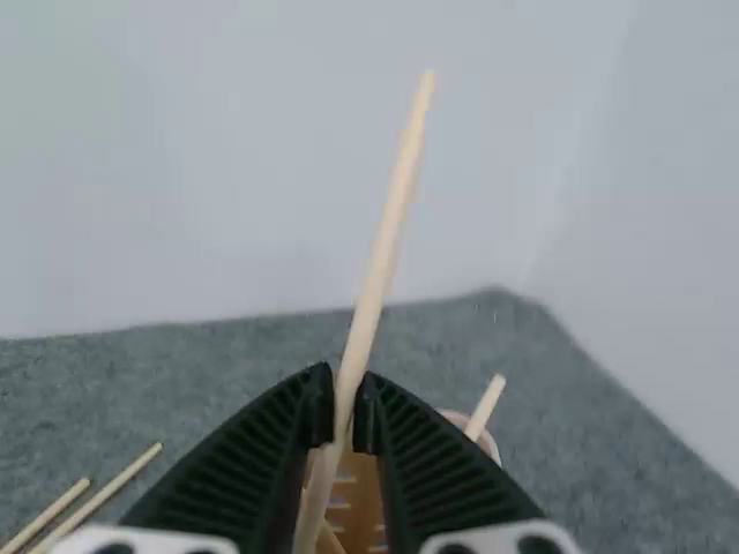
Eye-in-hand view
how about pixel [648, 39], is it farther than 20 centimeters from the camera yes
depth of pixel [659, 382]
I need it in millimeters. I'd estimate 465 millimeters.
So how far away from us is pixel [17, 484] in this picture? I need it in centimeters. 30.3 centimeters from the camera.
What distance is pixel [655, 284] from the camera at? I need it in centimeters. Around 45.7 centimeters.
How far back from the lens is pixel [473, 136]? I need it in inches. Roughly 18.8 inches.
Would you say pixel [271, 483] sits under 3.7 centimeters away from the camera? no
